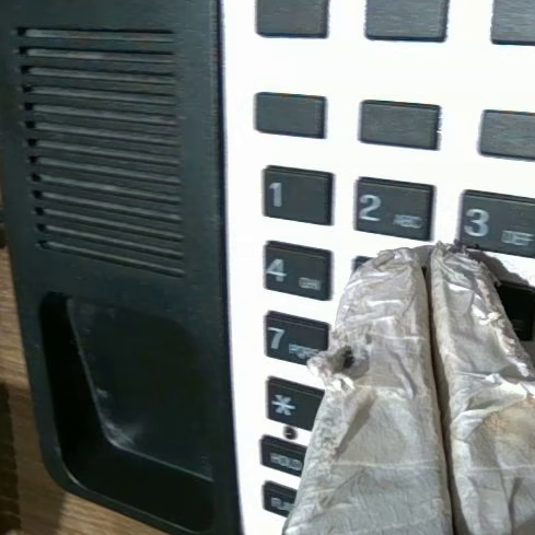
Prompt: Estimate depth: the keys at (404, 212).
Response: It's roughly 5.0 in from the lens.

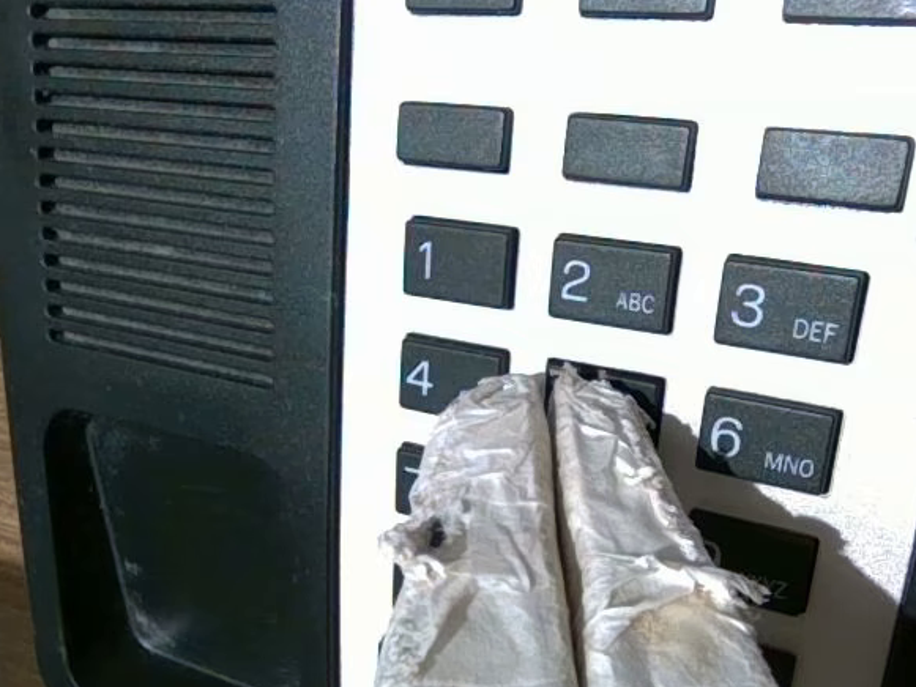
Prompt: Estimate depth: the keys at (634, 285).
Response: It's roughly 4.6 in from the lens.

